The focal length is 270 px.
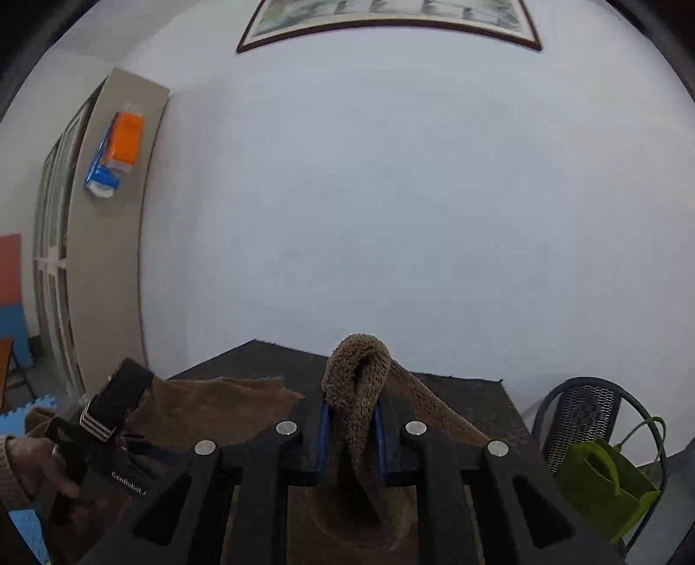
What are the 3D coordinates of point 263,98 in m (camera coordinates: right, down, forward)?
(-0.318, -0.758, 0.731)

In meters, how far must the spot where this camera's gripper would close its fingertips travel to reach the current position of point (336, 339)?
0.666

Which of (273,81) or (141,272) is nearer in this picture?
(273,81)

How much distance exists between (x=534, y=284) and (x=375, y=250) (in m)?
0.477

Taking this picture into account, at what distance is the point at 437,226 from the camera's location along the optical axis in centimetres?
67.8

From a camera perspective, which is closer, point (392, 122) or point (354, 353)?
point (354, 353)

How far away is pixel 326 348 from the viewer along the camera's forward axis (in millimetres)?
802

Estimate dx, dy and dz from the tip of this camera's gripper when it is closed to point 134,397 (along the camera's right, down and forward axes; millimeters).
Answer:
(-202, 50, 47)

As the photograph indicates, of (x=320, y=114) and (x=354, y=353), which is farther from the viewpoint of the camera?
(x=320, y=114)

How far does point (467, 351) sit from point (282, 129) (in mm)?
911

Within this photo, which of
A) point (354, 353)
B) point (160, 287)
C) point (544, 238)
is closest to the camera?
point (354, 353)

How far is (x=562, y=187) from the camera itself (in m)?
0.560

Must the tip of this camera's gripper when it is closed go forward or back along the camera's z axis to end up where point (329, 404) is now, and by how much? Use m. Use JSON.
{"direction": "back", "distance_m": 0.034}

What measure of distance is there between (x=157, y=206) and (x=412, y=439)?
1.307m

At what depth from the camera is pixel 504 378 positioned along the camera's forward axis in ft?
2.240

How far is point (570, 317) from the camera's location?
613 millimetres

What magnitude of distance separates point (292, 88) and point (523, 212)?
2.820 ft

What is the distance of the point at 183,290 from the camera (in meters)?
0.912

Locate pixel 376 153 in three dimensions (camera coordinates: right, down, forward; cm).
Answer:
(7.6, -43.5, 68.1)

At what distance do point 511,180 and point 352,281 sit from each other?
56.0 centimetres

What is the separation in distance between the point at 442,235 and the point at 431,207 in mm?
84

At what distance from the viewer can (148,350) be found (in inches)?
40.50

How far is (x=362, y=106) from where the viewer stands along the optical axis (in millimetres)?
658

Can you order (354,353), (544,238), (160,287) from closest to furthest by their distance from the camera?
(354,353)
(544,238)
(160,287)

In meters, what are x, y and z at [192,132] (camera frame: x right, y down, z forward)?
(-0.685, -0.744, 0.829)

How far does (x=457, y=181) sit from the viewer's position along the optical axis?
25.34 inches

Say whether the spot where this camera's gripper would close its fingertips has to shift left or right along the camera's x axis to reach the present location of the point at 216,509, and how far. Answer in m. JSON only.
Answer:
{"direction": "left", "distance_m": 0.038}
